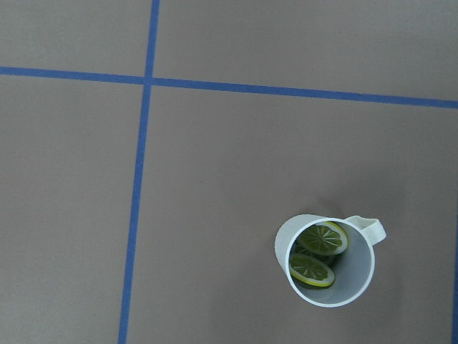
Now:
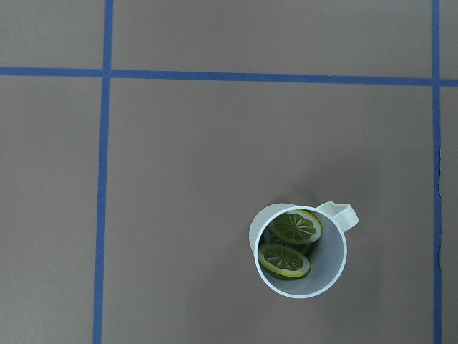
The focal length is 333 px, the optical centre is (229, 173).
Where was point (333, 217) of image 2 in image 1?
[362, 230]
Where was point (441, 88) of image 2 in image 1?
out of view
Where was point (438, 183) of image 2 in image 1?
out of view
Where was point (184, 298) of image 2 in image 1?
[210, 300]
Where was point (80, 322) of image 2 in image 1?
[108, 318]
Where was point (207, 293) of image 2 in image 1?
[232, 297]
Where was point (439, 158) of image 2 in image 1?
out of view
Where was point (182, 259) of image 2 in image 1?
[210, 262]
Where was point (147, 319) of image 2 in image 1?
[172, 318]
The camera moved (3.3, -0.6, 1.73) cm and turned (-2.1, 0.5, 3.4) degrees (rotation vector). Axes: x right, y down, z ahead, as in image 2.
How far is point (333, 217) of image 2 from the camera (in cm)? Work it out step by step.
In image 1: (362, 230)
Lens distortion: small
Corrected for the turn = (362, 230) rotated by (2.1, -0.5, -3.4) degrees = (361, 210)
Parallax in x = 361 - 333 = 28 px
Pixels from centre = 361 - 229 = 132 px
Depth = (focal length · move right - pixels from centre · move ahead) / parallax = (333 · 3.3 - 132 · 1.73) / 28 = (1098.9 - 228.36) / 28 = 870.54 / 28 = 31.1 cm
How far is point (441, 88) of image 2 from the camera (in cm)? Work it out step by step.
In image 1: out of view, so can't triangulate
Depth by eye ≈ 39.2 cm
